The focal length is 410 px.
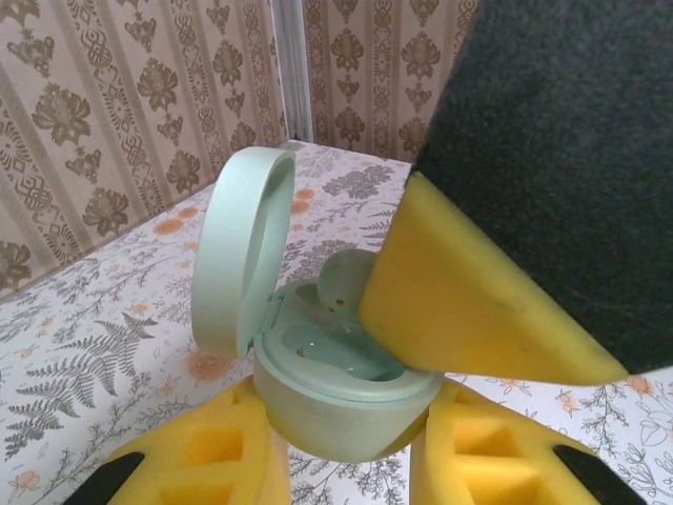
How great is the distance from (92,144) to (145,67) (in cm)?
13.2

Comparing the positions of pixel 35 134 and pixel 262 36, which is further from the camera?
pixel 262 36

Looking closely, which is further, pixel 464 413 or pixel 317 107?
pixel 317 107

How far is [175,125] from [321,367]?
25.63 inches

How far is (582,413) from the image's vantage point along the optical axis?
1.057ft

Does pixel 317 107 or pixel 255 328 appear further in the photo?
pixel 317 107

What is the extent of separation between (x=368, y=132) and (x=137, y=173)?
1.383ft

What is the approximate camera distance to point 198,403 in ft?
1.138

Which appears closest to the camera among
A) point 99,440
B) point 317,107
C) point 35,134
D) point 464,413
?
point 464,413

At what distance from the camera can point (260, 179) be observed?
2.69 inches

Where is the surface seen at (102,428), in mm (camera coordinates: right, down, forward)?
(-194, 143, 332)

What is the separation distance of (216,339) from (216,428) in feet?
0.049

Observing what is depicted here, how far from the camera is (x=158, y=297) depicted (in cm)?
45.7

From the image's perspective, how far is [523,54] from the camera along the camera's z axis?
1.56 inches

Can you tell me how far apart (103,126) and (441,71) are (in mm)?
509

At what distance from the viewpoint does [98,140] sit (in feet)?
1.773

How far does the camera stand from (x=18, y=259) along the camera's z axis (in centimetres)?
49.8

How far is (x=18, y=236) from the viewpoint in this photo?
491mm

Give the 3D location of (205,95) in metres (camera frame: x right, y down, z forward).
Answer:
(-0.219, -0.257, 0.663)

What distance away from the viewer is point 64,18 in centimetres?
47.1

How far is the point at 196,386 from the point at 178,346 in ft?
0.183

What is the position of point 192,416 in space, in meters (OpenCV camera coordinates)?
(-0.026, 0.029, 0.072)

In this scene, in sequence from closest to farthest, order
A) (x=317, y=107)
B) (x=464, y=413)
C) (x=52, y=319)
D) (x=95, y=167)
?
(x=464, y=413) → (x=52, y=319) → (x=95, y=167) → (x=317, y=107)
